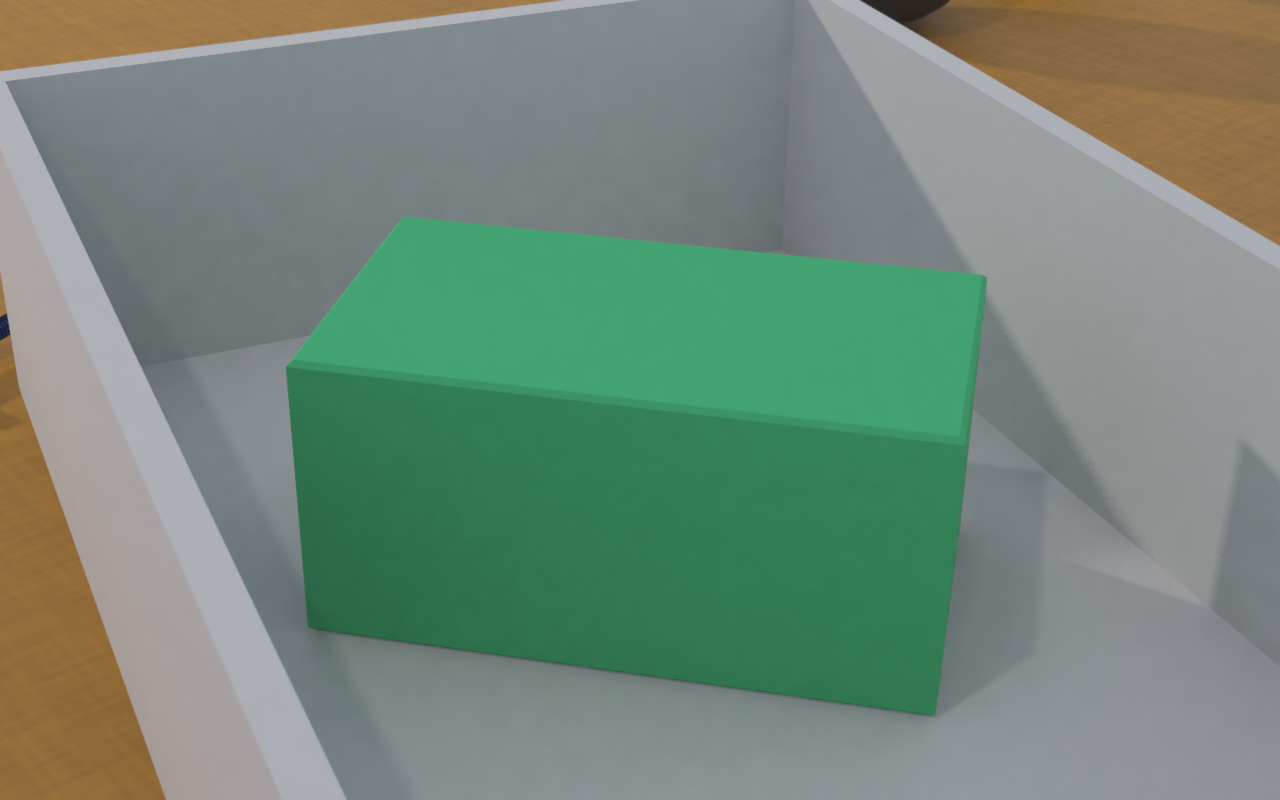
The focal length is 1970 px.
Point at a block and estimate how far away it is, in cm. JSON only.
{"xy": [641, 458], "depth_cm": 33.2}
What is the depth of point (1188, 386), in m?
0.369
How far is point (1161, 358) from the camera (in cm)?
37.5
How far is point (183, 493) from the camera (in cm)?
27.2
